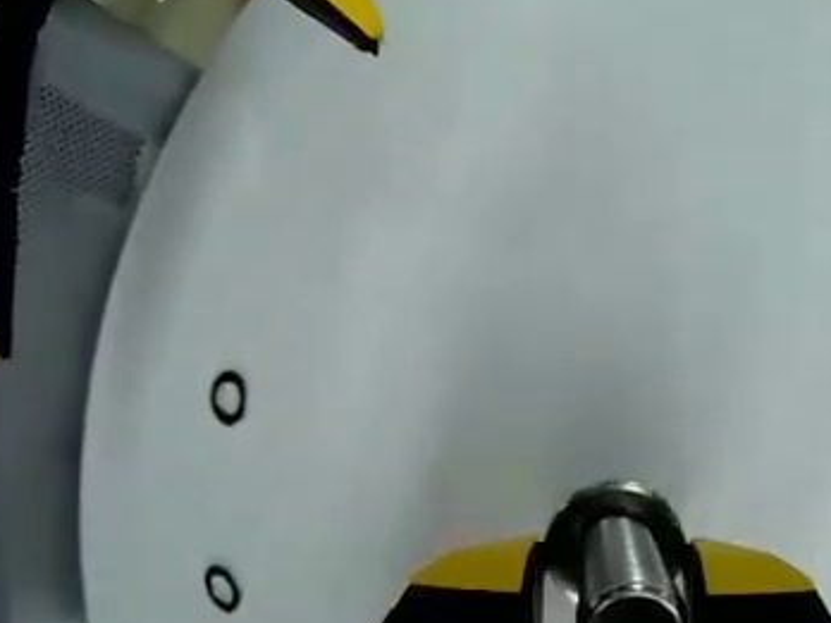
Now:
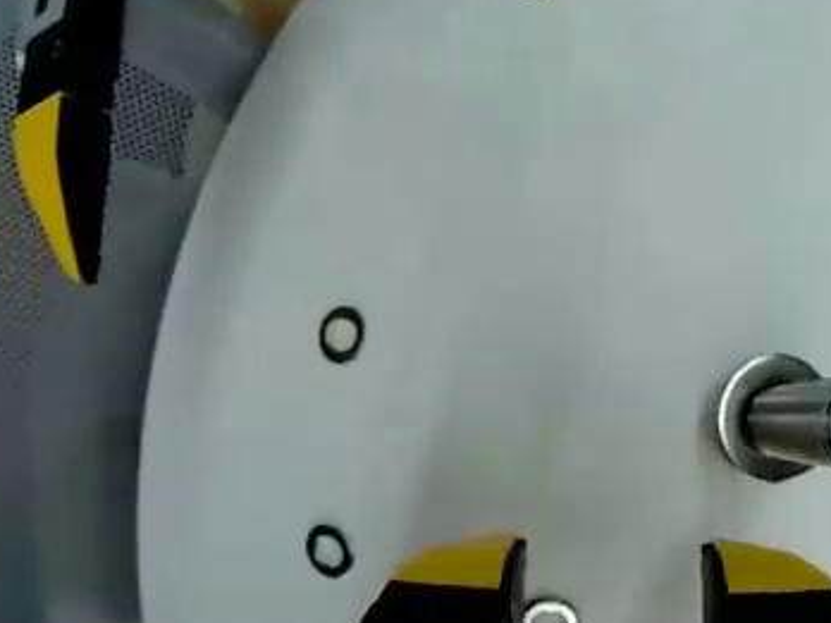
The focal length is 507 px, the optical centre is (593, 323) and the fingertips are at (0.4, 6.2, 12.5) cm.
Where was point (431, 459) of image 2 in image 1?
[309, 513]
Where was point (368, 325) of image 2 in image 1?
[250, 391]
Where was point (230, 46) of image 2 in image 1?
[159, 81]
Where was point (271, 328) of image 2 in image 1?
[171, 385]
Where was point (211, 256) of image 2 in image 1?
[137, 299]
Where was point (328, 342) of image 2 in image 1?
[218, 404]
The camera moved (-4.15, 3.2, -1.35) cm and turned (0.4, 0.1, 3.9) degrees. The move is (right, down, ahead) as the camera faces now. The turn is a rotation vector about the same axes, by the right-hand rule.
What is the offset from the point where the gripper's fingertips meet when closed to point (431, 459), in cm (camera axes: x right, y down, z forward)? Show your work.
Same point in image 1: (309, 513)
Lens distortion: too large to triangulate
Depth by eye ≈ 15.2 cm
Right of the camera ≈ -5.2 cm
Down from the camera ≈ 4.3 cm
Offset = (right, down, depth) - fingertips = (-5.2, 4.3, 15.2) - (0.4, 6.2, 12.5) = (-5.6, -1.9, 2.7) cm
Between the fingers? no
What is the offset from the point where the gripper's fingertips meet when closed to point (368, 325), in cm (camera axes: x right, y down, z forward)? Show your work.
Same point in image 1: (250, 391)
Lens distortion: too large to triangulate
Depth by eye ≈ 15.9 cm
Right of the camera ≈ -7.5 cm
Down from the camera ≈ 0.1 cm
Offset = (right, down, depth) - fingertips = (-7.5, 0.1, 15.9) - (0.4, 6.2, 12.5) = (-7.9, -6.1, 3.4) cm
Between the fingers? no
